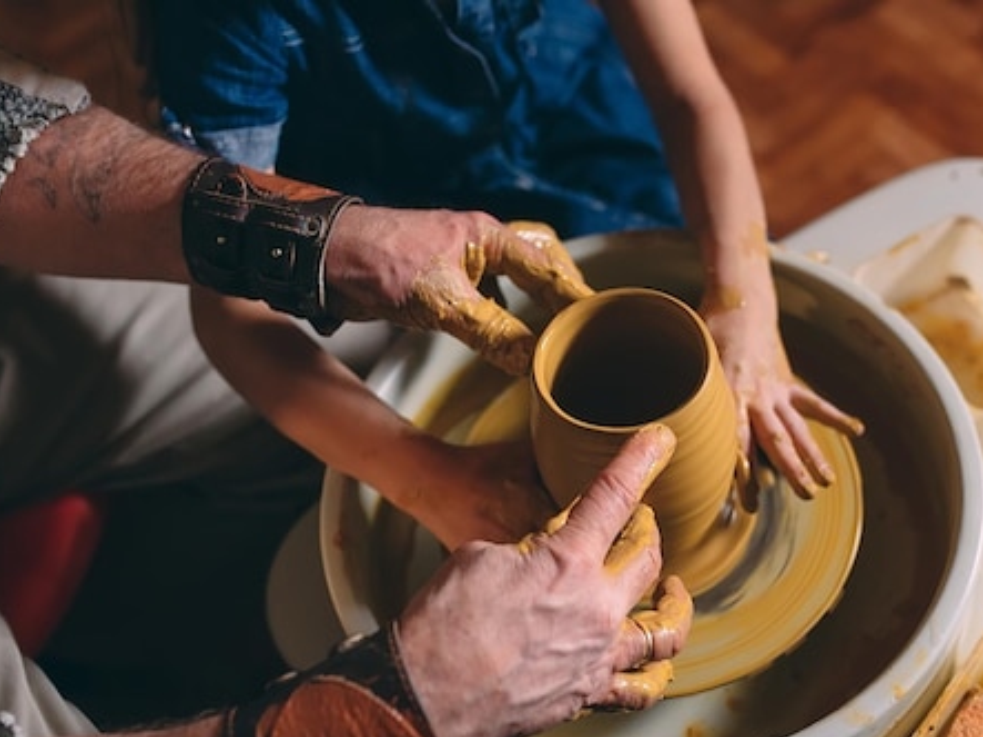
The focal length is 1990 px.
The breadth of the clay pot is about 0.12 metres.
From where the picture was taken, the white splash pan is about 1.23 metres away.
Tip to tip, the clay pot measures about 0.18 metres.
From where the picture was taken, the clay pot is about 1.18 metres away.
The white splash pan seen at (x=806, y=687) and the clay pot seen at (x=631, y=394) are 0.22 metres apart.
